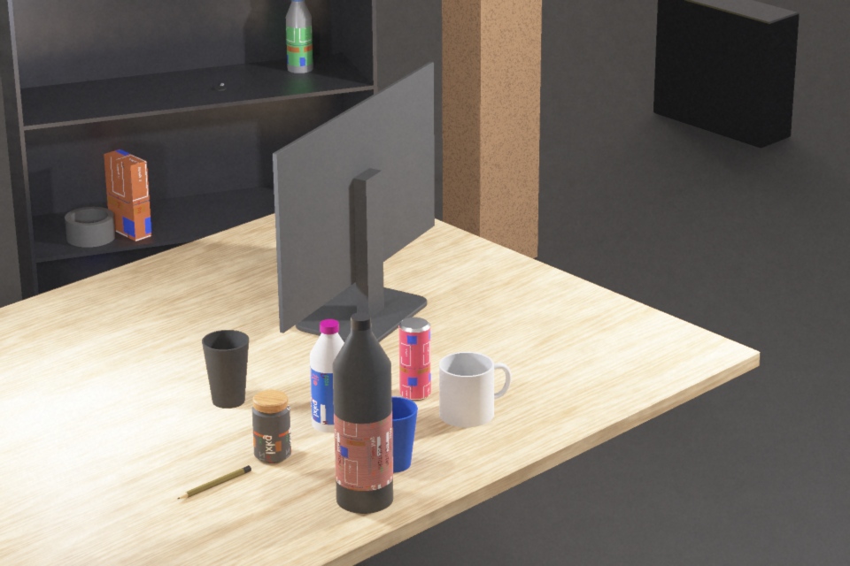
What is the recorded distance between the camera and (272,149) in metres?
4.581

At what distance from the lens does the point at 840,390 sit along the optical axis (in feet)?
16.269

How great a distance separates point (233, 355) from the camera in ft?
11.437

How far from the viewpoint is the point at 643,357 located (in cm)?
369.7

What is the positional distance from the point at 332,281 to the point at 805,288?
2.086m

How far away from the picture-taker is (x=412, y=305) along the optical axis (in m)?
3.874

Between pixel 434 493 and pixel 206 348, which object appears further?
pixel 206 348

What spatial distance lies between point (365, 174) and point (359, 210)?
63 millimetres

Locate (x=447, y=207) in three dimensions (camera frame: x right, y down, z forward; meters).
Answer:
(0.059, -0.197, 5.538)

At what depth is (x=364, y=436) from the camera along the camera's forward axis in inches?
124.77

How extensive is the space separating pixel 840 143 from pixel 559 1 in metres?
1.657

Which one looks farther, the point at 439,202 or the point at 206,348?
the point at 439,202

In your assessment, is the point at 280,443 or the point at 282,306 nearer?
the point at 280,443

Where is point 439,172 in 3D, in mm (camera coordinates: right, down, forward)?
(43, -323, 6225)

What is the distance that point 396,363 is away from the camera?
368.5 cm

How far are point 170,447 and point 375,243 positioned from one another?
59.2 centimetres

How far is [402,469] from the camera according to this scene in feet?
10.954

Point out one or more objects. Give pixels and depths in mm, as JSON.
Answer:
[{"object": "can", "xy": [414, 358], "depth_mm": 3520}, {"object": "bottle", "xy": [363, 421], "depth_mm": 3159}]
